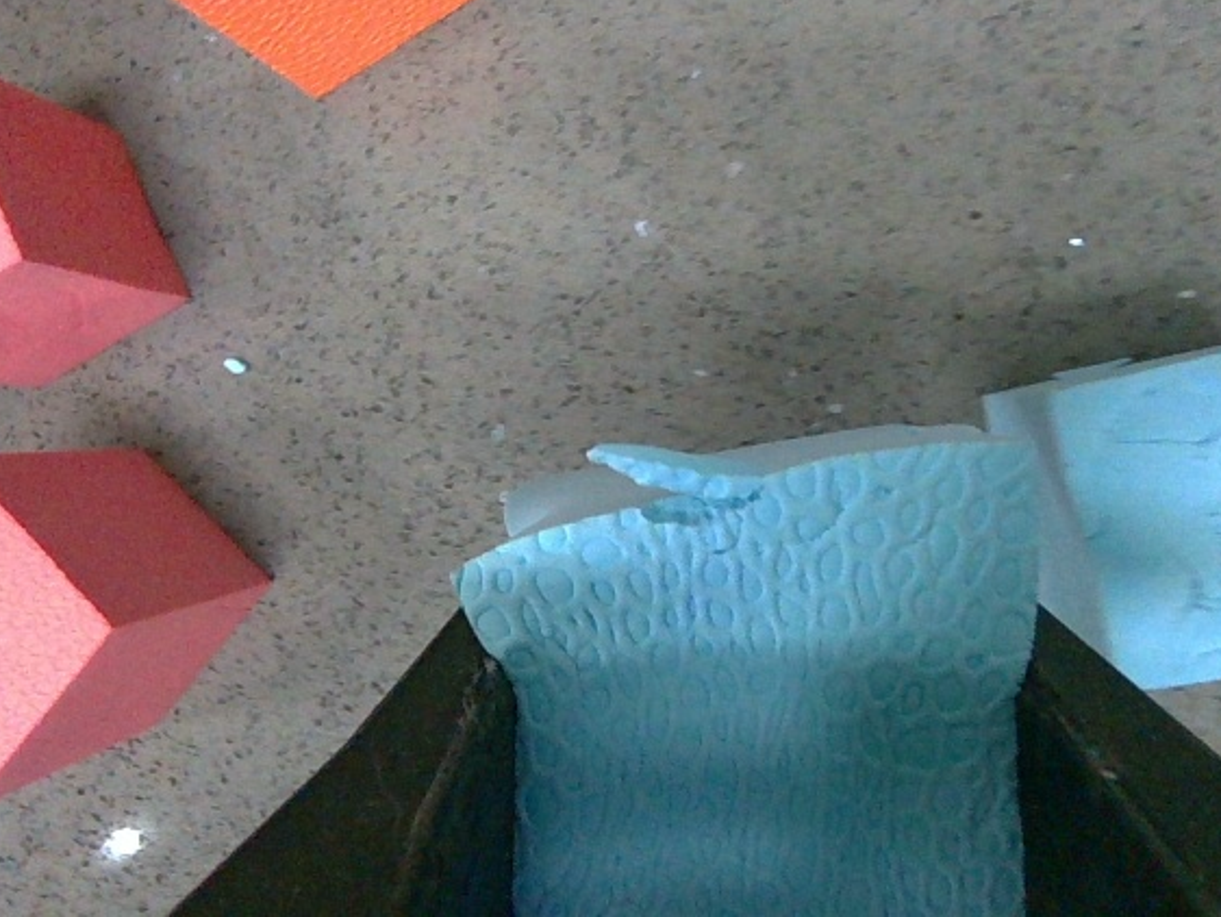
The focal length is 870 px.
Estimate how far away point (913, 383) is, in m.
0.23
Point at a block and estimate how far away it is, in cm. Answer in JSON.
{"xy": [107, 589], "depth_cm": 19.8}
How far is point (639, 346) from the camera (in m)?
0.24
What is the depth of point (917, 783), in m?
0.08
